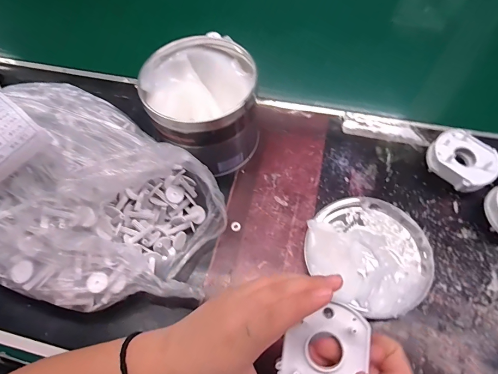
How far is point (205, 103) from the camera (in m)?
0.338
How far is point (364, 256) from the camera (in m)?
0.330
